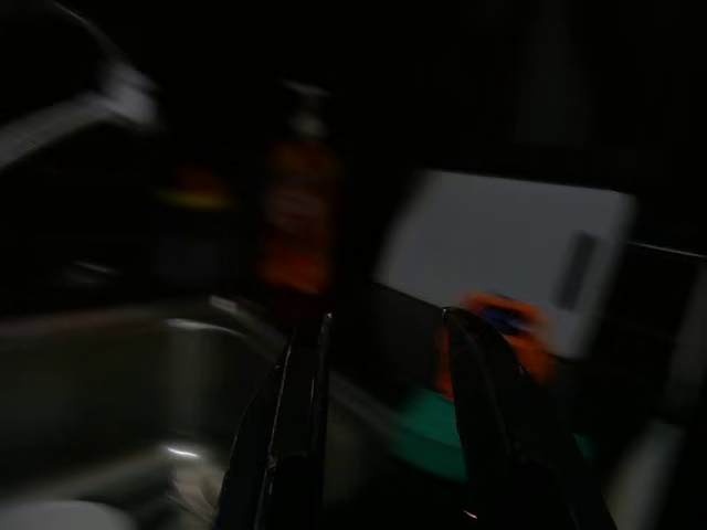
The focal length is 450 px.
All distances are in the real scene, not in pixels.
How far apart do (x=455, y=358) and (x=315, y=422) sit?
0.124ft

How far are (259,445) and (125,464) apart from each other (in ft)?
1.780

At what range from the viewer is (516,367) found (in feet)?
0.266

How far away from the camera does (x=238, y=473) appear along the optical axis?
6.6cm

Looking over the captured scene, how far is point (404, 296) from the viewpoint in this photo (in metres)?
0.591

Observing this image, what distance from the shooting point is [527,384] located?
0.251 ft

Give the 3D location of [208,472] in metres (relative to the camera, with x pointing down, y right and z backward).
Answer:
(0.242, -0.162, -0.504)

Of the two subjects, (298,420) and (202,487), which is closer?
(298,420)

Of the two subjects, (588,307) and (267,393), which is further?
(588,307)

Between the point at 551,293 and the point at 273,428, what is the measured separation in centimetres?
49.9

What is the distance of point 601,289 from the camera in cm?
48.7

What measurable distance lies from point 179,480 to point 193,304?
0.652 feet

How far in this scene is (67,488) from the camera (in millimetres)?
478

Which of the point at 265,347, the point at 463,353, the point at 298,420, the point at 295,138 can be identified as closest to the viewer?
the point at 298,420

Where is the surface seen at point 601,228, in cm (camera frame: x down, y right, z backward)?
(-3.3, 27.7, -49.3)

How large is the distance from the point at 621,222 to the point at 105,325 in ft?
1.871

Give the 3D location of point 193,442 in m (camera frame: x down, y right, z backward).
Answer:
(0.219, -0.187, -0.530)

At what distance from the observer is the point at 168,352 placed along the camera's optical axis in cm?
51.1

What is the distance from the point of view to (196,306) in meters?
0.520

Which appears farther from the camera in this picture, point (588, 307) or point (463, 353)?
point (588, 307)

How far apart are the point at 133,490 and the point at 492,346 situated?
0.535 metres

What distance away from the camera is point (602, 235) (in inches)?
19.38

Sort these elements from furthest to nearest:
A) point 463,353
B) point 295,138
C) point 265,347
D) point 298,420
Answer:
point 295,138
point 265,347
point 463,353
point 298,420
